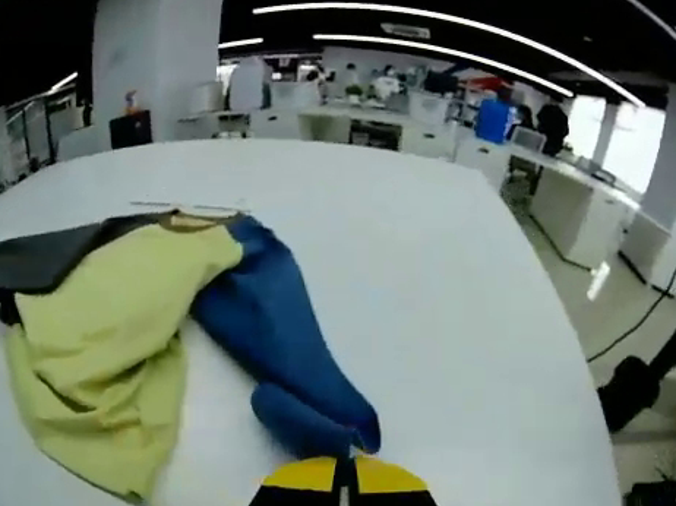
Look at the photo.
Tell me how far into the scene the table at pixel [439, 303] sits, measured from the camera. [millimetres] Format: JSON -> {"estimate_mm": 288}
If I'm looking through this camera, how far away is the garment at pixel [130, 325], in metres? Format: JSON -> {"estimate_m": 0.228}
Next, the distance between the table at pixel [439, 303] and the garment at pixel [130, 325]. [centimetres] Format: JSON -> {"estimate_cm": 29.1}
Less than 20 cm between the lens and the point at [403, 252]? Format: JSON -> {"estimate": false}
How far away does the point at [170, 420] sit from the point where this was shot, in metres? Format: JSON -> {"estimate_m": 0.160}
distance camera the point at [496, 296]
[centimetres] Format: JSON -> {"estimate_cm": 31.0}
